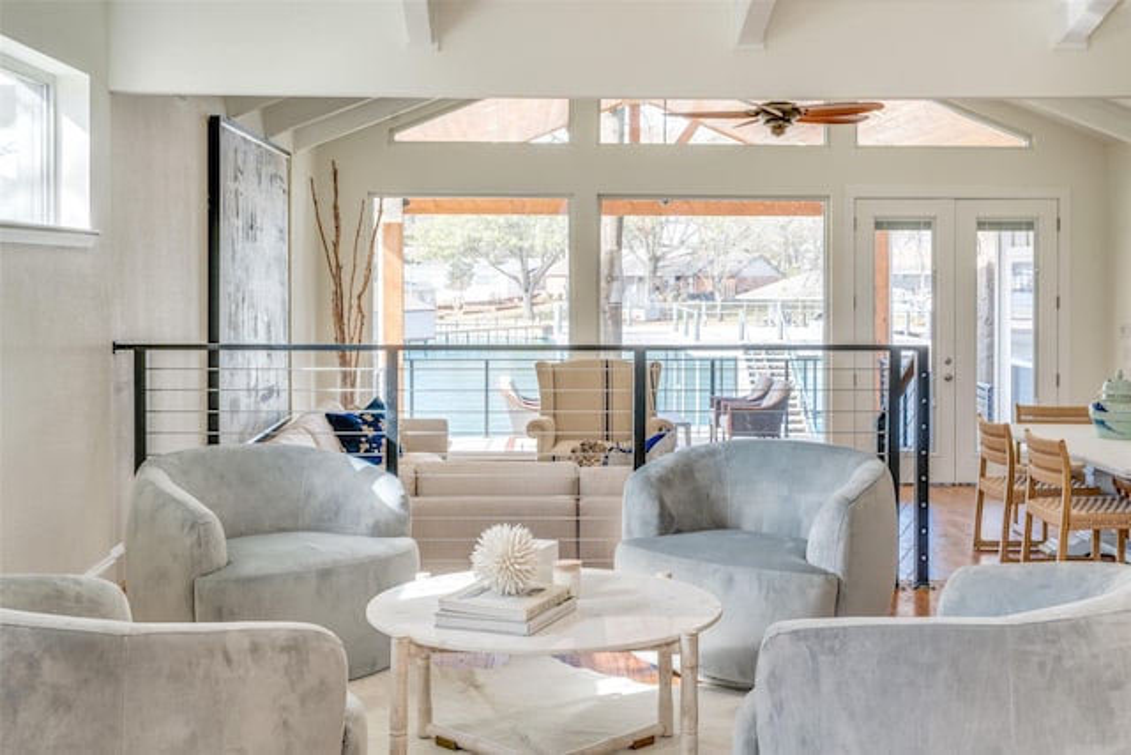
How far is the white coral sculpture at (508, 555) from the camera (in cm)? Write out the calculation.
Endpoints: (505, 523), (505, 595)
Actual size ~ 17.6 cm
Size in the image = 595 - 523 = 72 px
Focal length ~ 1190 px
Depth = focal length * actual size / size in the image = 1190 * 17.6 / 72 = 290.9 cm
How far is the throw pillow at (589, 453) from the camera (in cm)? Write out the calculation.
Endpoints: (569, 453), (608, 453)
Actual size ~ 22.4 cm
Size in the image = 608 - 569 = 39 px
Depth = focal length * actual size / size in the image = 1190 * 22.4 / 39 = 683.5 cm
